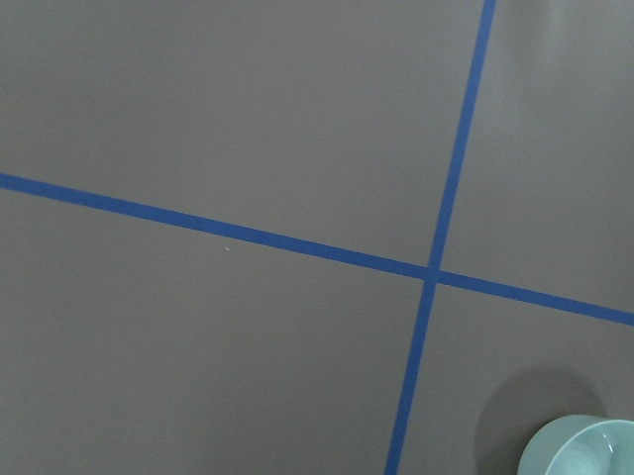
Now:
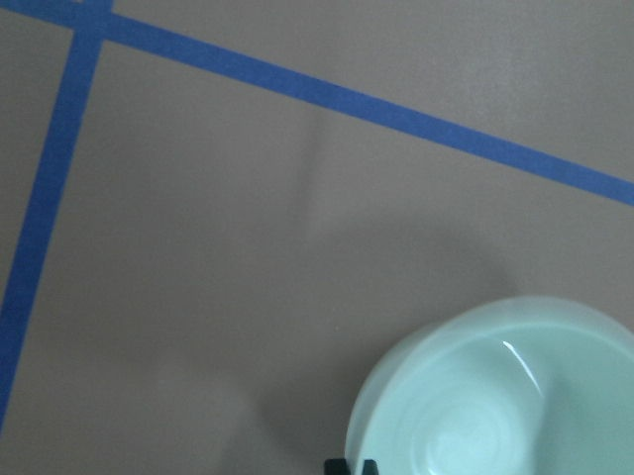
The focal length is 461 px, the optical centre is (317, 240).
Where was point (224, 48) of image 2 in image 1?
[489, 282]
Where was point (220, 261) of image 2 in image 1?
[492, 383]
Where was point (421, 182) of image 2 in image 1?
[581, 336]
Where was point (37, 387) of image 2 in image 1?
[415, 449]
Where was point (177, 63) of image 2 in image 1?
[470, 291]
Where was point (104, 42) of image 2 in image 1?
[436, 284]
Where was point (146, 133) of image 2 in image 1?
[458, 325]
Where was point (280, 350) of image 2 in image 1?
[520, 425]
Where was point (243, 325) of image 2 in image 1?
[503, 413]
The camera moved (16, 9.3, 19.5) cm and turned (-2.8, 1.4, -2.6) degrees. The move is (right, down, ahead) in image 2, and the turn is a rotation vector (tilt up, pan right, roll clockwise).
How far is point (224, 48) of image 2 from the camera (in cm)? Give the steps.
Same point in image 1: (489, 282)
Lens distortion: small
Corrected for the turn = (489, 282) rotated by (2.8, -1.4, 2.6) degrees = (474, 267)
Parallax in x = 474 − 224 = 250 px
Pixels from centre = 474 − 317 = 157 px
Depth = (focal length × move right − pixels from centre × move ahead) / parallax = (461 × 16 − 157 × 19.5) / 250 = (7376 − 3061.5) / 250 = 4314.5 / 250 = 17.3 cm
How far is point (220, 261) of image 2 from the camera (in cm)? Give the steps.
Same point in image 1: (492, 383)
Lens distortion: small
Corrected for the turn = (492, 383) rotated by (2.8, -1.4, 2.6) degrees = (471, 365)
Parallax in x = 471 − 220 = 251 px
Pixels from centre = 471 − 317 = 154 px
Depth = (focal length × move right − pixels from centre × move ahead) / parallax = (461 × 16 − 154 × 19.5) / 251 = (7376 − 3003) / 251 = 4373 / 251 = 17.4 cm
